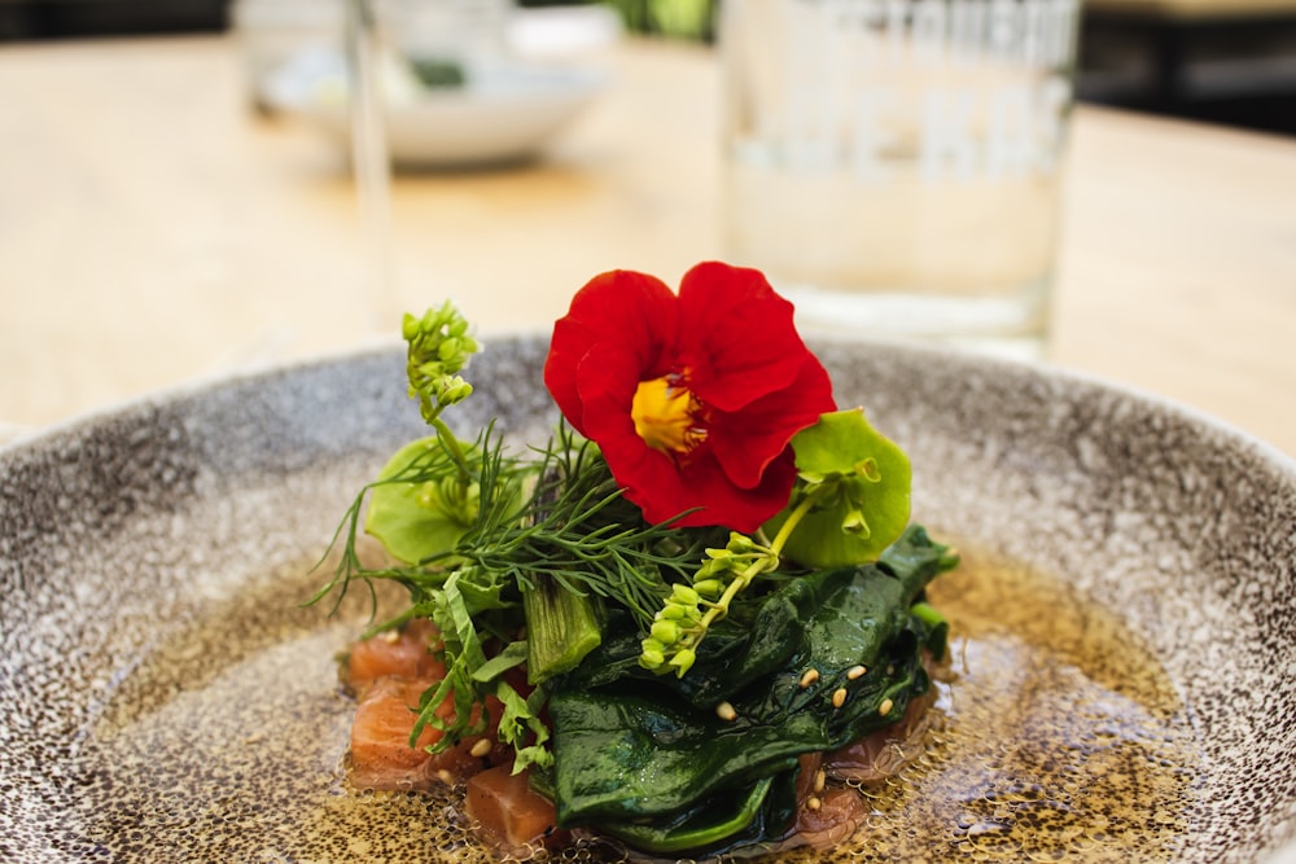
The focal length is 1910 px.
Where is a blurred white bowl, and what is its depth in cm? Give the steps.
Location: (442, 112)
Endpoints: (263, 99), (577, 114)
Size in the image = √((577 - 263)² + (114 - 99)²) = 314 px
Real size ≈ 12.7 cm
Distance from the camera = focal length · real size / size in the image = 1910 · 12.7 / 314 = 77.3 cm
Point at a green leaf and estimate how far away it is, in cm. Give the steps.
Location: (846, 492)
Endpoints: (831, 566), (862, 409)
Size in the image = √((862 - 831)² + (566 - 409)²) = 160 px
Real size ≈ 2.7 cm
Distance from the camera = focal length · real size / size in the image = 1910 · 2.7 / 160 = 32.2 cm
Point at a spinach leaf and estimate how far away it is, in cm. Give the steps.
Location: (763, 691)
Endpoints: (554, 792), (950, 566)
Size in the image = √((950 - 554)² + (792 - 566)²) = 456 px
Real size ≈ 7.3 cm
Distance from the camera = focal length · real size / size in the image = 1910 · 7.3 / 456 = 30.6 cm
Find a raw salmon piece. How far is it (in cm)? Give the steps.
Location: (395, 750)
Endpoints: (351, 731), (509, 753)
Size in the image = √((509 - 351)² + (753 - 731)²) = 160 px
Real size ≈ 2.6 cm
Distance from the camera = focal length · real size / size in the image = 1910 · 2.6 / 160 = 31.0 cm
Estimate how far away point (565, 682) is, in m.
0.309
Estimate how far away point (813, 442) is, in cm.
32.2
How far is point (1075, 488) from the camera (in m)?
0.379
